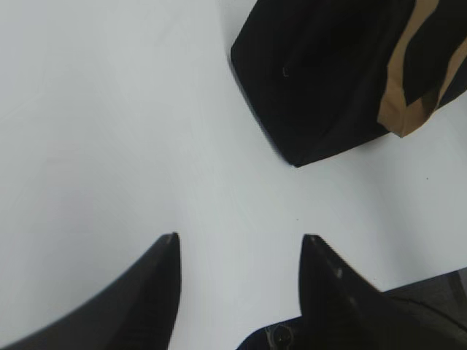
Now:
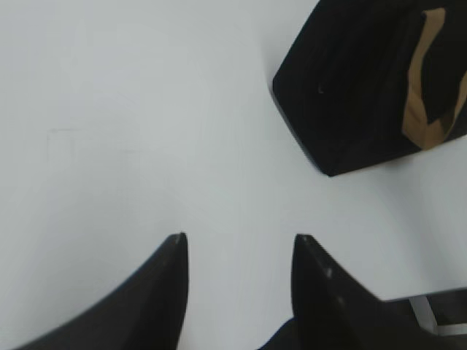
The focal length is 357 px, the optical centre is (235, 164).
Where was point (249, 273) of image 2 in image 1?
[211, 290]
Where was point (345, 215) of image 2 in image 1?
[315, 209]
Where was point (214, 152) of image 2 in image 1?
[165, 146]
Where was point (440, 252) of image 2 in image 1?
[414, 242]
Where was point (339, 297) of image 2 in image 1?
on the gripper
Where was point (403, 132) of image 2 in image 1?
[378, 121]
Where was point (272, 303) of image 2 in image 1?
[237, 321]
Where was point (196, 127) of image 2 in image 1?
[142, 116]
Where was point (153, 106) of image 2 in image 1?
[87, 91]
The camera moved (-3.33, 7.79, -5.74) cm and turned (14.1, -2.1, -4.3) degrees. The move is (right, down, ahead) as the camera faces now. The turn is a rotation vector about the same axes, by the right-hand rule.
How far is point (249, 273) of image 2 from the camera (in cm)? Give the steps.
Match in image 1: (211, 290)
Lens distortion: small
Corrected for the turn = (211, 290) rotated by (-14.1, 2.1, 4.3) degrees = (208, 398)
Parallax in y = 398 - 273 = 125 px
Pixels from centre = 398 - 164 = 234 px
Depth = (focal length * move down - pixels from centre * move ahead) / parallax = (357 * 7.79 - 234 * (-5.74)) / 125 = (2781.03 - (-1343.16)) / 125 = 4124.19 / 125 = 33.0 cm
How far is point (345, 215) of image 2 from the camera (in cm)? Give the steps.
Match in image 1: (315, 209)
Lens distortion: small
Corrected for the turn = (315, 209) rotated by (-14.1, 2.1, 4.3) degrees = (327, 311)
Parallax in y = 311 - 215 = 96 px
Pixels from centre = 311 - 164 = 147 px
Depth = (focal length * move down - pixels from centre * move ahead) / parallax = (357 * 7.79 - 147 * (-5.74)) / 96 = (2781.03 - (-843.78)) / 96 = 3624.81 / 96 = 37.8 cm
